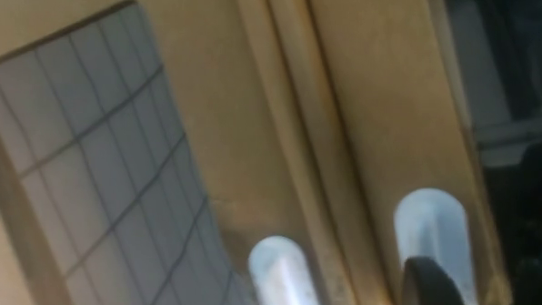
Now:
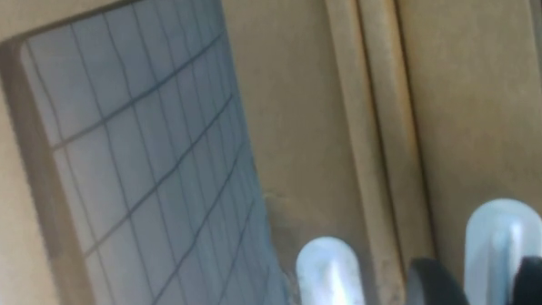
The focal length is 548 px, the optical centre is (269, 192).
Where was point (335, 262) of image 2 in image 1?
[283, 259]
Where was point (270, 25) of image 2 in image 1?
[199, 45]
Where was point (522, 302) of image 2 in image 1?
on the gripper
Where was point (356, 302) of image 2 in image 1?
[307, 294]
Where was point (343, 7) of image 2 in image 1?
[260, 24]
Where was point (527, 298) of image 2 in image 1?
on the gripper
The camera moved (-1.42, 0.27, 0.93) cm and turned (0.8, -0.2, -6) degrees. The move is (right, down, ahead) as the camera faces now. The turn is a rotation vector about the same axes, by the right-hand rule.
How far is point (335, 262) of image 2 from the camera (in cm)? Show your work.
Match in image 1: (283, 259)
Lens distortion: small
Corrected for the turn = (283, 259) rotated by (-0.8, 0.2, 6) degrees = (277, 268)
Shift in x = 277 - 335 = -58 px
Pixels from centre = 277 - 269 = 8 px
Depth = (focal length * move right - pixels from centre * move ahead) / shift = (548 * (-1.42) - 8 * 0.93) / (-58) = (-778.16 - 7.44) / (-58) = -785.6 / (-58) = 13.5 cm
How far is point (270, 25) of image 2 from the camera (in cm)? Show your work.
Match in image 1: (199, 45)
Lens distortion: small
Corrected for the turn = (199, 45) rotated by (-0.8, 0.2, 6) degrees = (216, 47)
Shift in x = 216 - 270 = -54 px
Pixels from centre = 216 - 269 = -53 px
Depth = (focal length * move right - pixels from centre * move ahead) / shift = (548 * (-1.42) - (-53) * 0.93) / (-54) = (-778.16 - (-49.29)) / (-54) = -728.87 / (-54) = 13.5 cm
